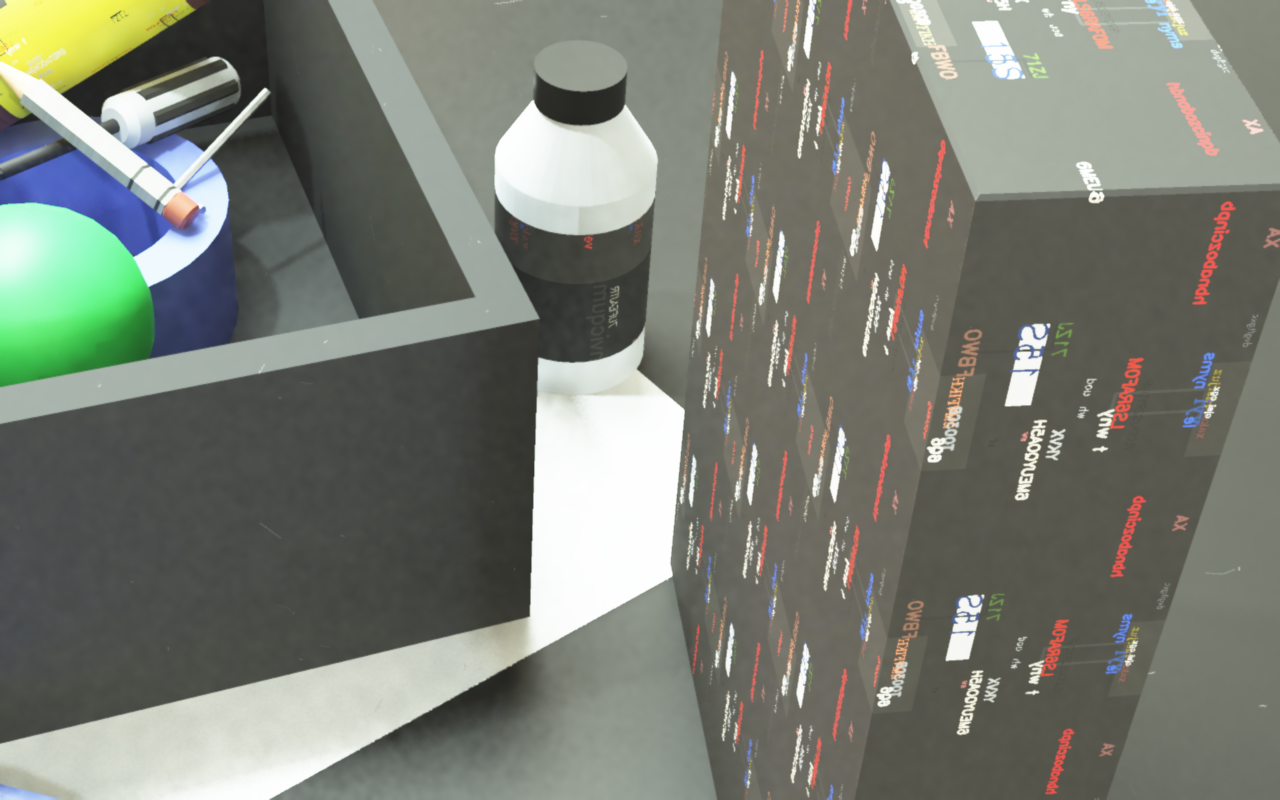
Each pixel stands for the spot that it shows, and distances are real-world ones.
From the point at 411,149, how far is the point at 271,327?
0.460 ft

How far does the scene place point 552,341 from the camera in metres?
0.707

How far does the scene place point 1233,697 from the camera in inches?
25.04

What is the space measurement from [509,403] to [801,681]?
146 mm

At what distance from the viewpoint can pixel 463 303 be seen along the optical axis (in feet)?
1.862

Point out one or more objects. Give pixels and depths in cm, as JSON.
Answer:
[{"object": "hex key", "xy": [220, 141], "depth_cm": 71.8}, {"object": "pencil", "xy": [102, 148], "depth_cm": 68.9}]

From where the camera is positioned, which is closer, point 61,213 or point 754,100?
point 754,100

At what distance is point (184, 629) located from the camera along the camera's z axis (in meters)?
0.593

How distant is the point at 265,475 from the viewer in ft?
1.855

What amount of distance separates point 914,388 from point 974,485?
2.1 cm

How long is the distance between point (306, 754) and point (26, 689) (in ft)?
0.265

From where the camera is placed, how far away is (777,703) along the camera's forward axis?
50.0 cm

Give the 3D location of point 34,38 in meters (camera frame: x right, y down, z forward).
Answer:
(-0.203, -0.121, 0.696)

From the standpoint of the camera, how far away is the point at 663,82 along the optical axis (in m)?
0.874

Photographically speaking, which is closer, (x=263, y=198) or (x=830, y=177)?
(x=830, y=177)

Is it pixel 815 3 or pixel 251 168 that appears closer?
pixel 815 3

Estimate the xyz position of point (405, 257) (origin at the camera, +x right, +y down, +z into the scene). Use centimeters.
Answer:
(-7.3, -4.4, 64.6)

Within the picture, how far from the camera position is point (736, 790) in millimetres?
562
